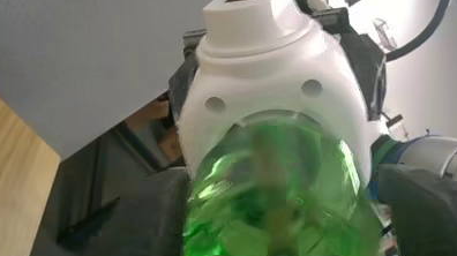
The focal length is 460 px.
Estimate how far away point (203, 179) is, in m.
0.105
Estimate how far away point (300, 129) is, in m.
0.107
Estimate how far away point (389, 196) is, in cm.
10.3
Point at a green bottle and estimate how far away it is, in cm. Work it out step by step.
Pixel: (284, 227)
Endpoints: (189, 209), (381, 227)
Span in the image = √((381 − 189)² + (227 − 209)²) = 193 px
Physical span ≈ 4.0 cm
Depth = focal length × physical span / span in the image = 460 × 4.0 / 193 = 9.5 cm
